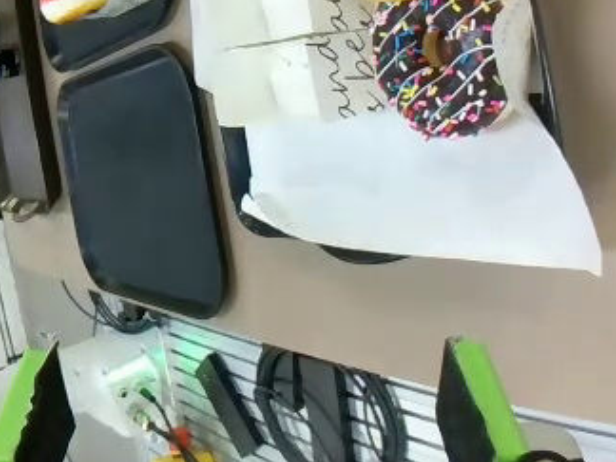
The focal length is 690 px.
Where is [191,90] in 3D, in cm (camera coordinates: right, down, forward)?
(-9.9, -11.9, 57.1)

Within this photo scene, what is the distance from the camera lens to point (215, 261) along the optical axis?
0.596m

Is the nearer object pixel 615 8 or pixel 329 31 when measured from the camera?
pixel 615 8

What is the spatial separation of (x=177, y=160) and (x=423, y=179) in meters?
0.290

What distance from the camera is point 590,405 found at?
365 mm

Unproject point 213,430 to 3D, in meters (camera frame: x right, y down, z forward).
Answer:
(-0.122, 0.269, 0.896)

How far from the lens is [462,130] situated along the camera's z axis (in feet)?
1.096

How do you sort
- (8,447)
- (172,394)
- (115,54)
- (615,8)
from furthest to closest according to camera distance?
(172,394) → (115,54) → (615,8) → (8,447)

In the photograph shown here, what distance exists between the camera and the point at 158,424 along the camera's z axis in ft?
3.416

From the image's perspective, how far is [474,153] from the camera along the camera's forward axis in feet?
1.163

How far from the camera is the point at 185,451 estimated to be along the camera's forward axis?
3.180 ft

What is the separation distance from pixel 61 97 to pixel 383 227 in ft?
1.777

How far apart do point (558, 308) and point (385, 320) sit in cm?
13.8

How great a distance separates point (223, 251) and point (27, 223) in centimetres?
56.2

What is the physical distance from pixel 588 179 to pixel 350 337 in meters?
0.229

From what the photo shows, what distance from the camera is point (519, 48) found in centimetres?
28.8

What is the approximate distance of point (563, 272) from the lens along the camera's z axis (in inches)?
14.22

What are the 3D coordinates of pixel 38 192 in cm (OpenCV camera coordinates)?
(-37.6, -4.9, 91.7)

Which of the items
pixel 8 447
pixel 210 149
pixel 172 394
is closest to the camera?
pixel 8 447

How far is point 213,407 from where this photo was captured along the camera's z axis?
0.839 metres

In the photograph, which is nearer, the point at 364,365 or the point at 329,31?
the point at 329,31

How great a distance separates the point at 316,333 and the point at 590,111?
0.937 feet
